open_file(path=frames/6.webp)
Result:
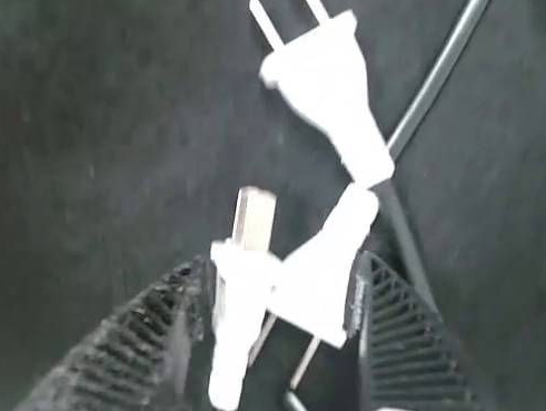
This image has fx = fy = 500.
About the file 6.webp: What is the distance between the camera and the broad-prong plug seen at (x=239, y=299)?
About 11.7 cm
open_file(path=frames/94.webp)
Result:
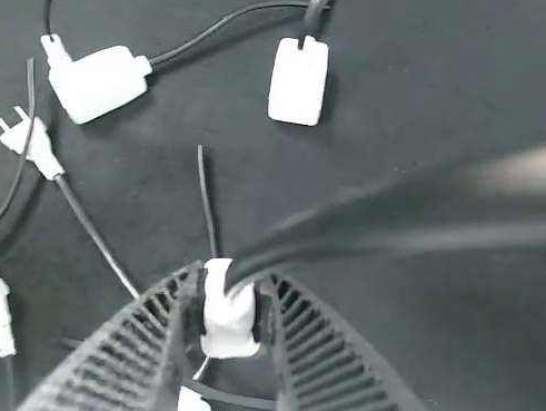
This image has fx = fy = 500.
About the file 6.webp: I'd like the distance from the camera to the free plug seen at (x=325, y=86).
About 11.6 cm
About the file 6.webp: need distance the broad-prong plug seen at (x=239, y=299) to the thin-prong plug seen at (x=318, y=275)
About 2.0 cm
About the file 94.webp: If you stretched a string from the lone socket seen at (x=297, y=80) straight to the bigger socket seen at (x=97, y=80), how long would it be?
About 11.6 cm
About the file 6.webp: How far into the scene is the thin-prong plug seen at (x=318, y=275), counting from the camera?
About 12.2 cm
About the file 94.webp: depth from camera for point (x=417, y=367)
About 25.7 cm
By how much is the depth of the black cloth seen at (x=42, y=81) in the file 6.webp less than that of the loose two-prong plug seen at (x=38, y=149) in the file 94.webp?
16.4 cm
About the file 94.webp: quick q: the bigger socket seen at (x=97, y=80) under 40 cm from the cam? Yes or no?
Yes
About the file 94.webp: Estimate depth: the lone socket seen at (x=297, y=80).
About 29.1 cm
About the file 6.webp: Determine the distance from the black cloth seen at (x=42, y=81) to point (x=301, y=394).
About 10.4 cm
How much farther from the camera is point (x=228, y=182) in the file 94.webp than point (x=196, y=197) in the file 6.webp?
16.1 cm
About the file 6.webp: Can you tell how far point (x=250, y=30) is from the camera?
About 12.7 cm
